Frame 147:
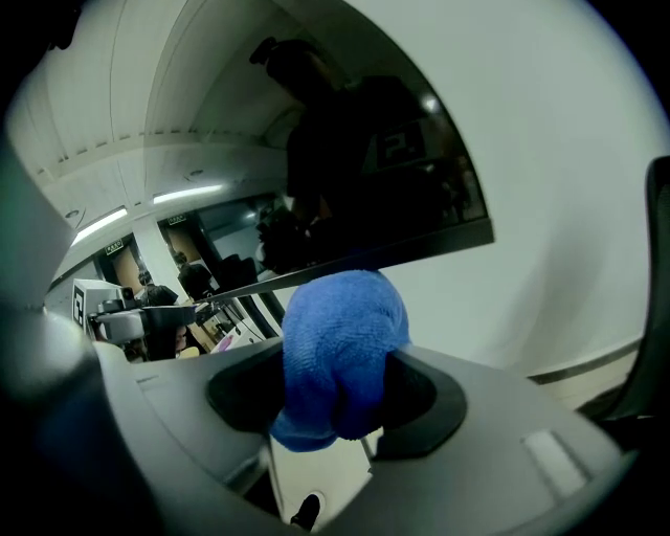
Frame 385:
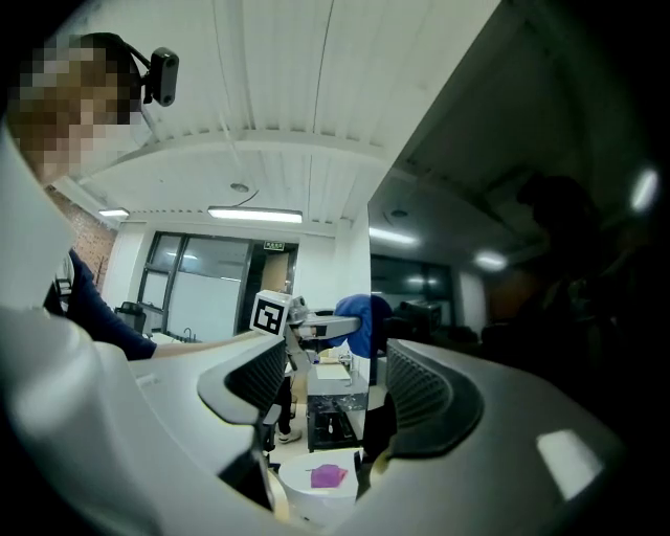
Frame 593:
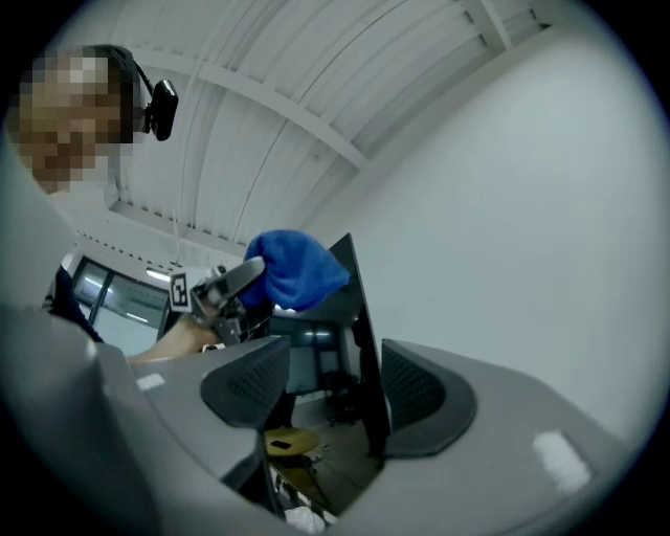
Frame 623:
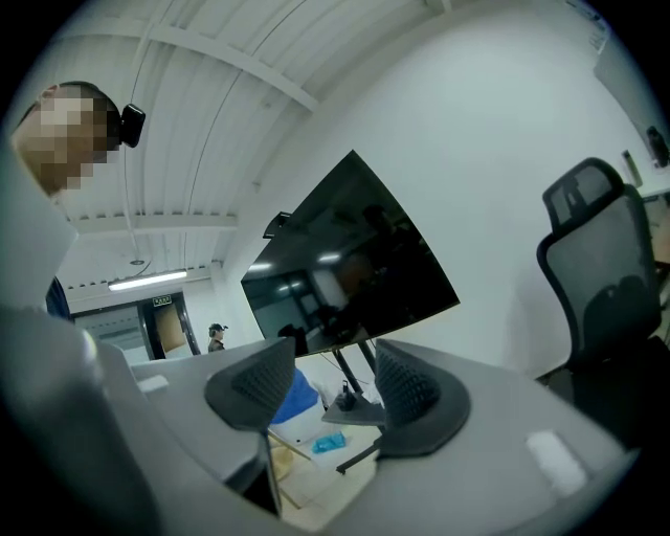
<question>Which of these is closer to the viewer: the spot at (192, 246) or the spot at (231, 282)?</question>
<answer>spot at (192, 246)</answer>
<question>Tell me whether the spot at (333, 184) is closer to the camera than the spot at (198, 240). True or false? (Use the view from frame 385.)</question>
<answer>true</answer>
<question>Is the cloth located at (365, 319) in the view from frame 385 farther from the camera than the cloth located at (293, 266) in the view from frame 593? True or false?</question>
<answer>true</answer>
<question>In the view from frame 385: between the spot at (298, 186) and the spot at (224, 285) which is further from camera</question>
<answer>spot at (224, 285)</answer>
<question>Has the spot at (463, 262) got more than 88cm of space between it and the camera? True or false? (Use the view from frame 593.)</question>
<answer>false</answer>
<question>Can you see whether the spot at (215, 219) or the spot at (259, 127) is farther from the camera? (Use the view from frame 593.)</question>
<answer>spot at (215, 219)</answer>
